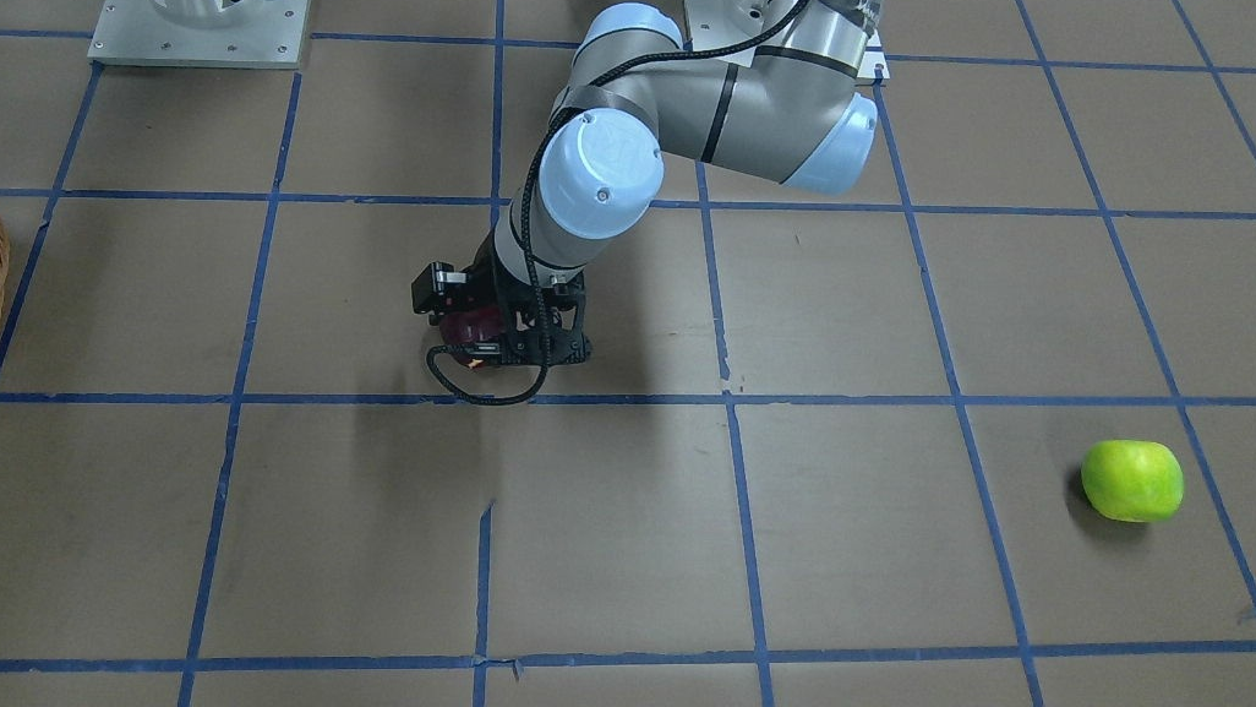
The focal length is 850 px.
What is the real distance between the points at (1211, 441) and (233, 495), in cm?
97.0
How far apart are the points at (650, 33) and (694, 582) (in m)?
0.483
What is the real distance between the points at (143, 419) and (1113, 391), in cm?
98.6
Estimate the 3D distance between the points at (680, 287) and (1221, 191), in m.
0.686
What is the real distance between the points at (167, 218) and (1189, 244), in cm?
116.4
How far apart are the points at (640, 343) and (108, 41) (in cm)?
74.6
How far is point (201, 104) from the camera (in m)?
1.024
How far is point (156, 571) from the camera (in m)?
0.759
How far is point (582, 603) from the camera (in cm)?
76.4
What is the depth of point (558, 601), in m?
0.763
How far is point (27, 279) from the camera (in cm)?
89.5
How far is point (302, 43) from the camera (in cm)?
107.0
